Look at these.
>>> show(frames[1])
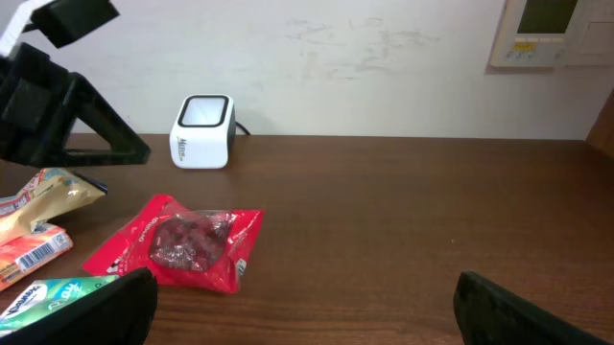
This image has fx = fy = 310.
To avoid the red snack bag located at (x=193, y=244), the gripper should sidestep right.
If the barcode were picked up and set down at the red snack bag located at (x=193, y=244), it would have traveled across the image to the right.
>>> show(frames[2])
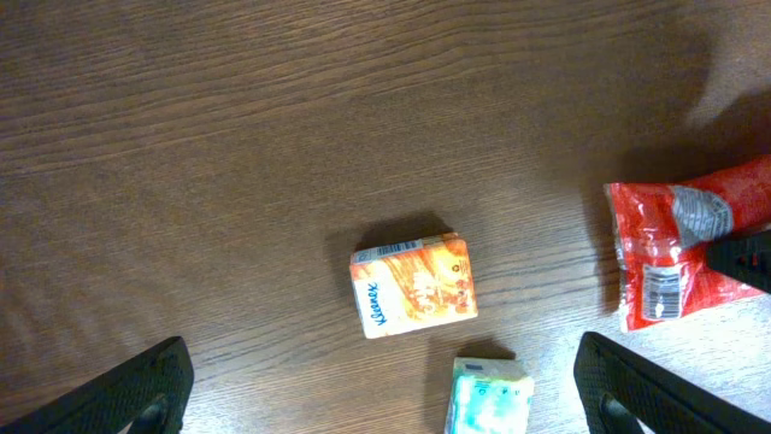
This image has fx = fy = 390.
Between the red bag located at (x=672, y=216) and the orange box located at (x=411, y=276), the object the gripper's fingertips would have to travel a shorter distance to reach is the orange box.
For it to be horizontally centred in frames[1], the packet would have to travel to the right.
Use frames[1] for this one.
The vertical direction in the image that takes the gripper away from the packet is up.
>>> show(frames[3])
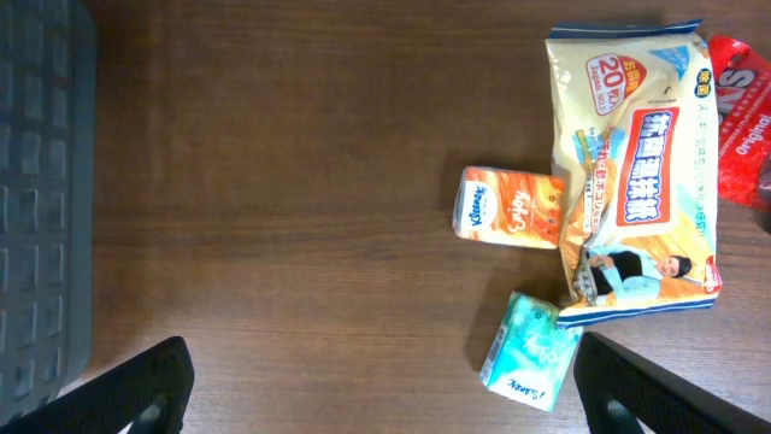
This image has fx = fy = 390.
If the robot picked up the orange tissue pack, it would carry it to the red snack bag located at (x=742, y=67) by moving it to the right in the frame.
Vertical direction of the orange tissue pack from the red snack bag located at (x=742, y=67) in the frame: down
